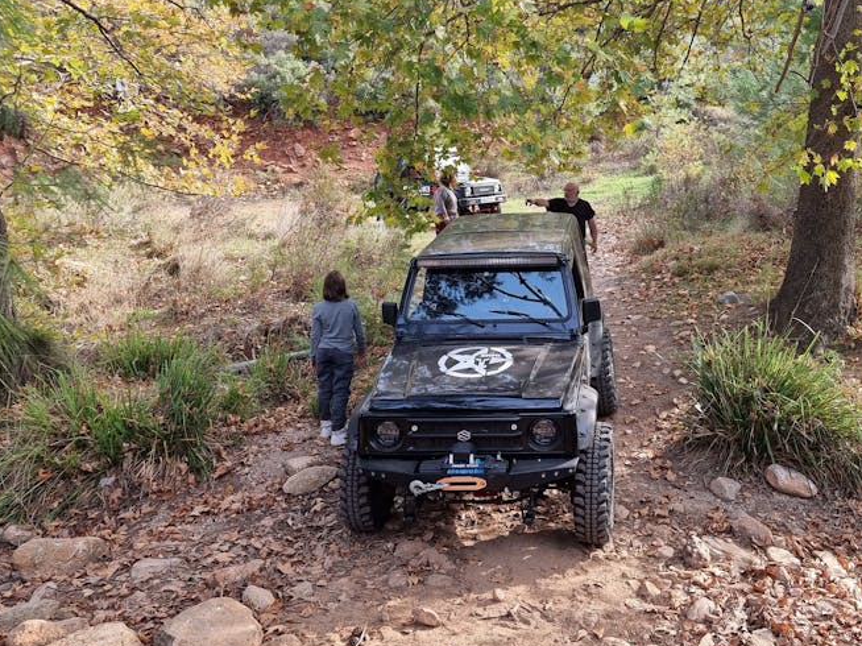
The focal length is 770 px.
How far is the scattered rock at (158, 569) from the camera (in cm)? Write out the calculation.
Edge pixels: (129, 575), (181, 560)
Actual size: about 35.6 cm
Size in the image = sqrt((181 - 129)^2 + (575 - 560)^2) = 54 px
Distance from the camera = focal length * actual size / size in the image = 770 * 35.6 / 54 = 507.6 cm
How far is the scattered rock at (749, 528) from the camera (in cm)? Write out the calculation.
Edge pixels: (730, 518), (772, 543)
Actual size: about 33.3 cm
Size in the image = sqrt((772 - 730)^2 + (543 - 518)^2) = 49 px
Distance from the camera = focal length * actual size / size in the image = 770 * 33.3 / 49 = 523.3 cm
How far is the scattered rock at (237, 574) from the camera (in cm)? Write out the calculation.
Edge pixels: (210, 582), (262, 568)
Actual size: about 33.7 cm
Size in the image = sqrt((262 - 210)^2 + (582 - 568)^2) = 54 px
Distance from the camera = focal length * actual size / size in the image = 770 * 33.7 / 54 = 480.5 cm
